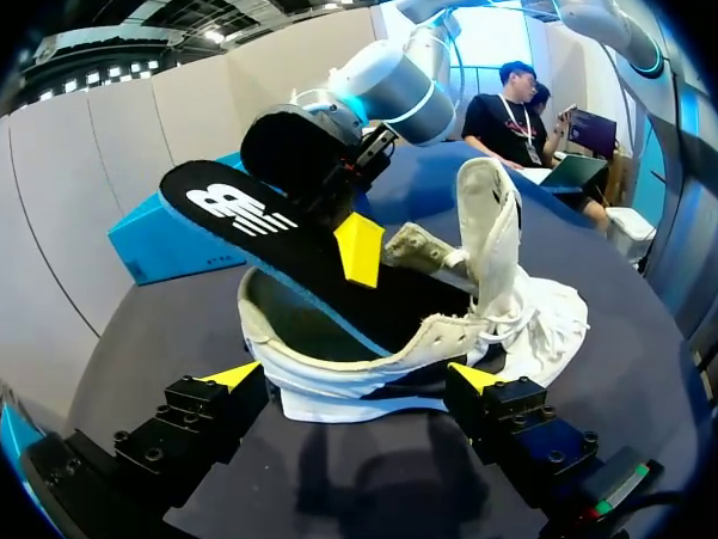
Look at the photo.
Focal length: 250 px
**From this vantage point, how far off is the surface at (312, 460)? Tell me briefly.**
The depth is 0.152m.

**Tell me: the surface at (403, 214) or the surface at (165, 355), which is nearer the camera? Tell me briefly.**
The surface at (165, 355) is the nearer one.

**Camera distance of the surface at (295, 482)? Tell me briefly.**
Around 0.137m.

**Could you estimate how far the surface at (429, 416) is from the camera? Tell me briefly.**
Its depth is about 0.171m.

